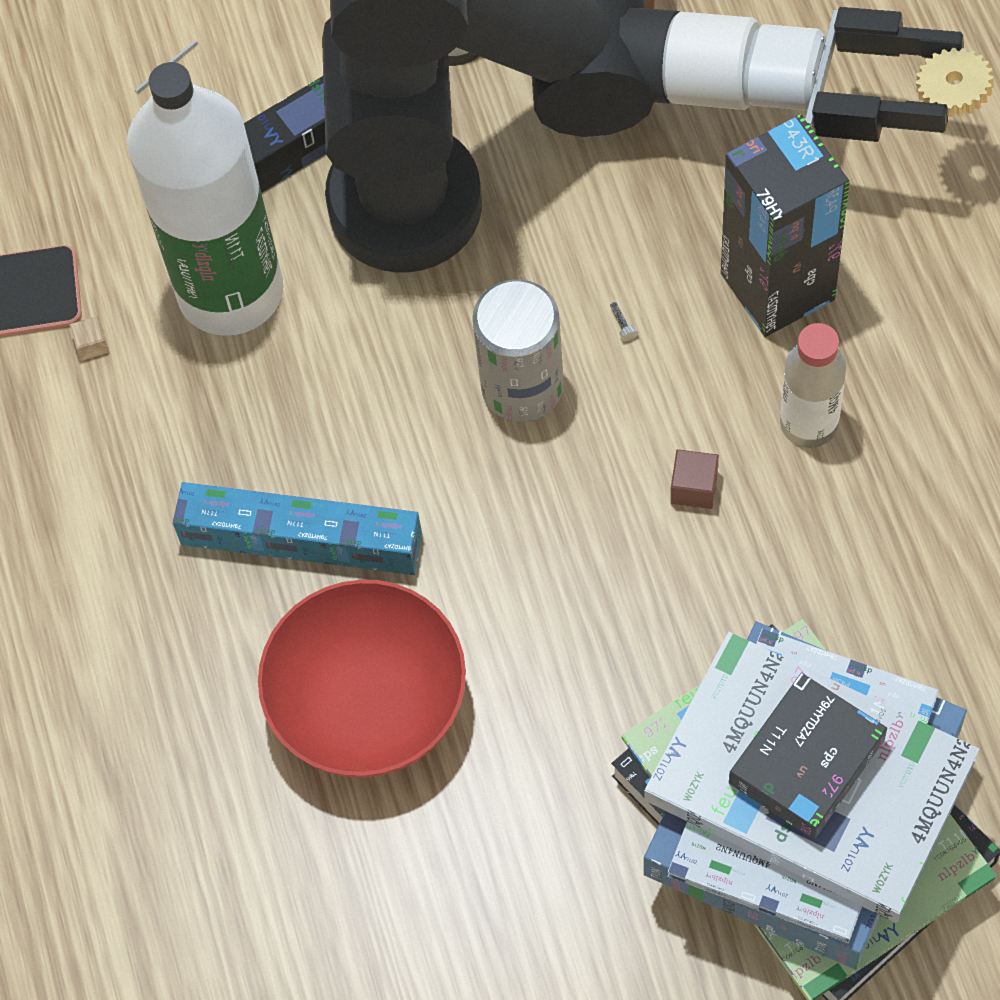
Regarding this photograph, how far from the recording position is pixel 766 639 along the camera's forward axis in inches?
80.00

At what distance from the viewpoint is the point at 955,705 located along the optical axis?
2.017 metres

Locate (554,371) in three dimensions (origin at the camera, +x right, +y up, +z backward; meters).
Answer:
(0.042, 0.099, -2.169)

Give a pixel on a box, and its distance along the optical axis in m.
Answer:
[783,224], 2.083 m

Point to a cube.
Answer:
[694, 479]

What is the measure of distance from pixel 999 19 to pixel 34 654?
3.139 feet

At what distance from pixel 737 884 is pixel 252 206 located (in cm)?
63.0

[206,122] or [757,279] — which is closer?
[206,122]

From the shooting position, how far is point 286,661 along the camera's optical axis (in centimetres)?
211.7

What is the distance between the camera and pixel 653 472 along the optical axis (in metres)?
2.198

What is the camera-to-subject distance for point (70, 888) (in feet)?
6.835

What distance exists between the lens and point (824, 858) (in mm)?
1938

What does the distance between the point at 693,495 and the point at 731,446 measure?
0.212ft

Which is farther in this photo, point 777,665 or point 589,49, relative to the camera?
point 589,49

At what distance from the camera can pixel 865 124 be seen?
7.111 ft

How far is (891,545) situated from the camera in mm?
2162

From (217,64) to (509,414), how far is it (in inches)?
16.66

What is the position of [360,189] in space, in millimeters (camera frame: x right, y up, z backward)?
(-112, 248, -2241)

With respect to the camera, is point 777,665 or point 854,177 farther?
point 854,177
